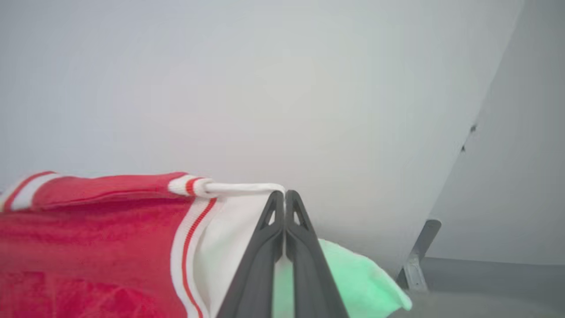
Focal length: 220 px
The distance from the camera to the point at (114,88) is 12.4 inches.
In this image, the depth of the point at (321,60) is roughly 10.1 inches.
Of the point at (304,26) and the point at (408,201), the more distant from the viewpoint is the point at (408,201).
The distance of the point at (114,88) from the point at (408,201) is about 19.3 inches.
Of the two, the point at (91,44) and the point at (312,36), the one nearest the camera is the point at (312,36).
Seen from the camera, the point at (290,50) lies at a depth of 10.0 inches.
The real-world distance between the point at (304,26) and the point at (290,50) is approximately 1.1 inches.
